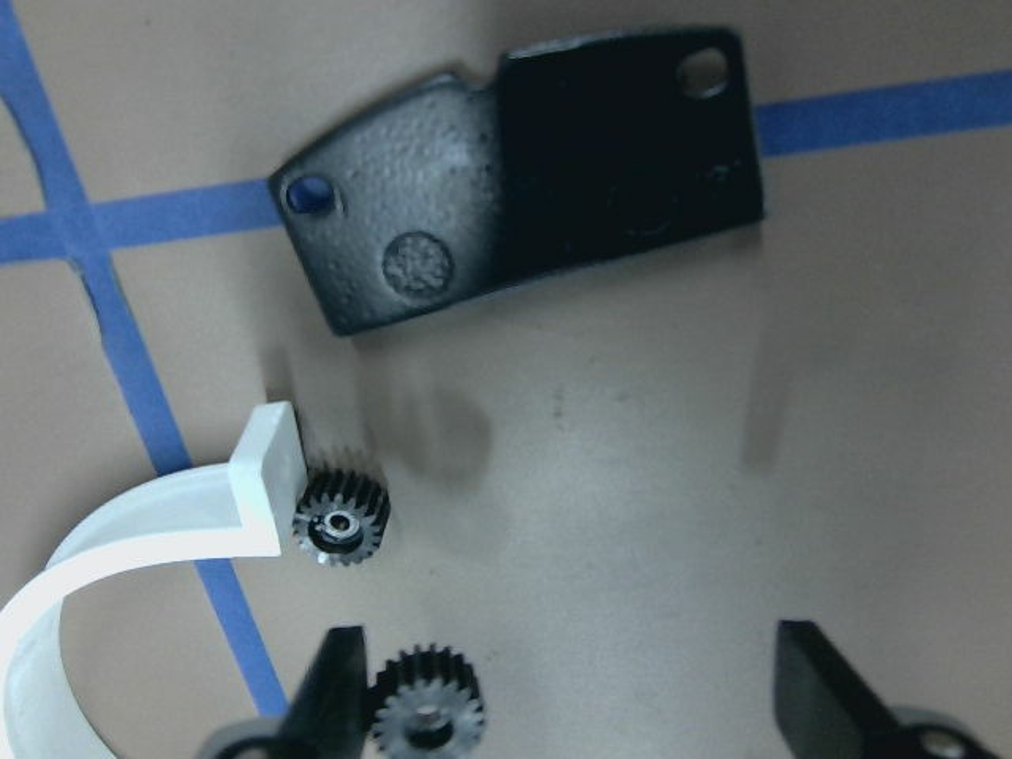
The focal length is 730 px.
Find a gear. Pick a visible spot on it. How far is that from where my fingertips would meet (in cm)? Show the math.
Where the fingertips would meet: at (567, 645), depth: about 16.0 cm
Gear: at (342, 513), depth: about 17.3 cm
Ahead = object depth - fingertip depth = 17.3 - 16.0 = 1.3 cm
Right of the fingertips: about -5.2 cm
Down from the fingertips: about -2.7 cm
Straight-line distance = sqrt(ahead^2 + right^2 + down^2) = sqrt(1.3^2 + (-5.2)^2 + (-2.7)^2) = 6.0 cm
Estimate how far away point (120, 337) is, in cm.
16.4
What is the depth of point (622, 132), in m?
0.131
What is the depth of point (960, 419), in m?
0.166
